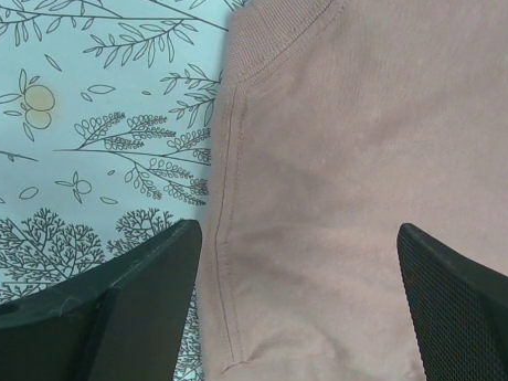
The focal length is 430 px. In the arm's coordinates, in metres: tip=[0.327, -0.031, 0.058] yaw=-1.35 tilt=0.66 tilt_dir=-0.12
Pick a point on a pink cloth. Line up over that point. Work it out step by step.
Pink cloth: pixel (446, 73)
Spot straight below the gripper: (271, 196)
Error right in the picture ≈ 0.080 m
Error up in the picture ≈ 0.053 m
Picture right, in the arm's axes = (cos(yaw), sin(yaw)) = (cos(-1.35), sin(-1.35)) = (0.219, -0.976)
Picture up, in the arm's axes = (-sin(yaw), cos(yaw)) = (0.976, 0.219)
Move = error right · picture right + error up · picture up = 0.080 · (0.219, -0.976) + 0.053 · (0.976, 0.219) = (0.069, -0.066) m
Goal = tip + move = (0.327, -0.031) + (0.069, -0.066) = (0.396, -0.097) m
Length of the move = √(0.069² + (-0.066)²) = 0.095 m
Already lined up (within 0.02 m)? 0.095 ≥ 0.02, so no
